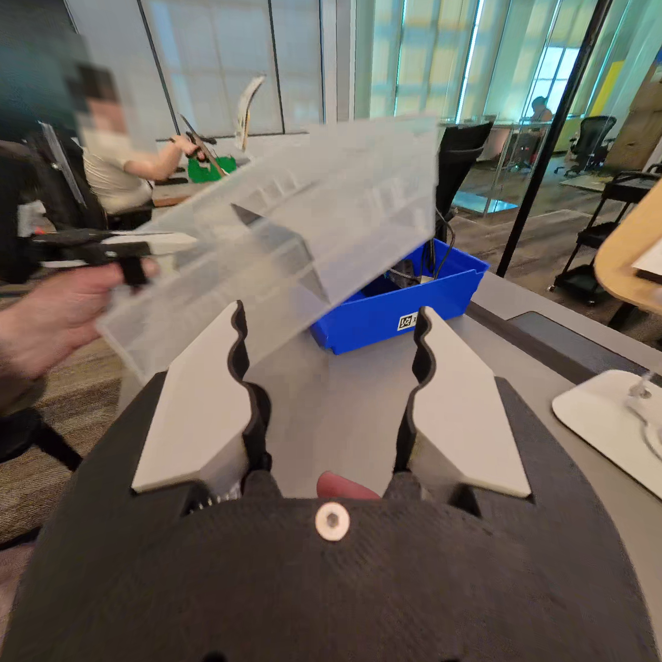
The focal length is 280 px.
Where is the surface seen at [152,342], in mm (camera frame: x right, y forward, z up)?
(-119, 186, -8)

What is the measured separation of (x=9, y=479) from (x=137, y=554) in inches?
63.82

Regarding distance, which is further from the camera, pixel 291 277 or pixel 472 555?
pixel 291 277

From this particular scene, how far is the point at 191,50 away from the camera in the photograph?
3543mm

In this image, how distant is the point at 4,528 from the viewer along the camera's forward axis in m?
0.91

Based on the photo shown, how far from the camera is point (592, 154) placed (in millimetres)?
4895

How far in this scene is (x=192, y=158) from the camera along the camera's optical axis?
5.140ft

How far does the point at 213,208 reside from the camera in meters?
0.34

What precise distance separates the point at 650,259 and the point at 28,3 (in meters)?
3.79

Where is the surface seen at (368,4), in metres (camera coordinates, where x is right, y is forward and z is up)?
(0.501, 3.719, 4.365)

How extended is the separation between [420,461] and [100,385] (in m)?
1.80

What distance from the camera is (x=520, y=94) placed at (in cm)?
495.5

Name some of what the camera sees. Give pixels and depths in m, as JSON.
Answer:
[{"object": "braided lead", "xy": [401, 274], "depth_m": 0.519}, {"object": "counter", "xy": [340, 412], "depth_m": 0.359}]

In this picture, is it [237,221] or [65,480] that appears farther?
[65,480]

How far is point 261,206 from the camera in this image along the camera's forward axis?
36.5 centimetres

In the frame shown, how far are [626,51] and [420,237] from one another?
6.65m

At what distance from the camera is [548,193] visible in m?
4.05

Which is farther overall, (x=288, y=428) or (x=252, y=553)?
(x=288, y=428)
